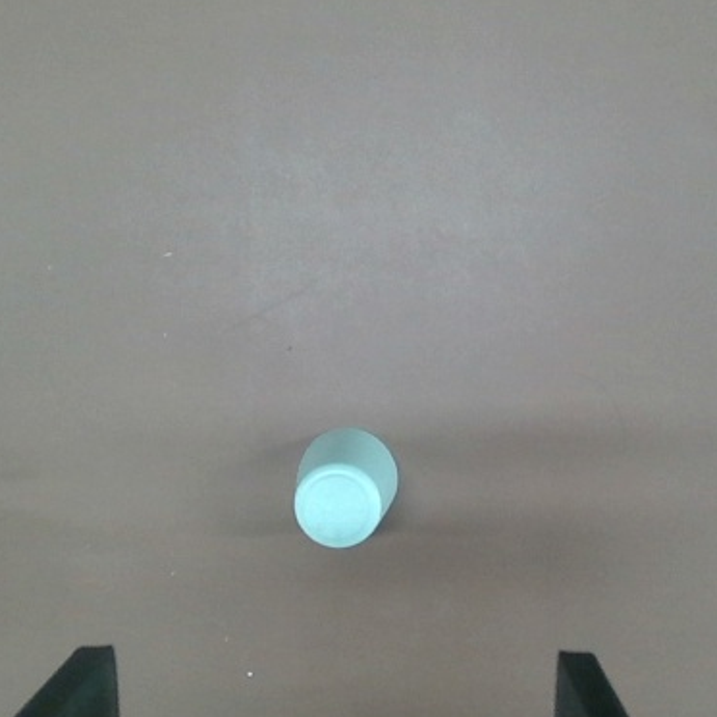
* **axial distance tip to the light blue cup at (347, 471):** 31.0 cm.
